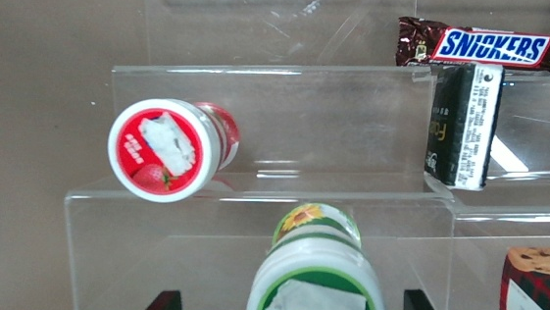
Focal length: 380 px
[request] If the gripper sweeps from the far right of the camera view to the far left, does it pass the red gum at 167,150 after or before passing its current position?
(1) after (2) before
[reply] (1) after
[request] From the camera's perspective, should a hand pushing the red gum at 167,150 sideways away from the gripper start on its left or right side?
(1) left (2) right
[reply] (2) right
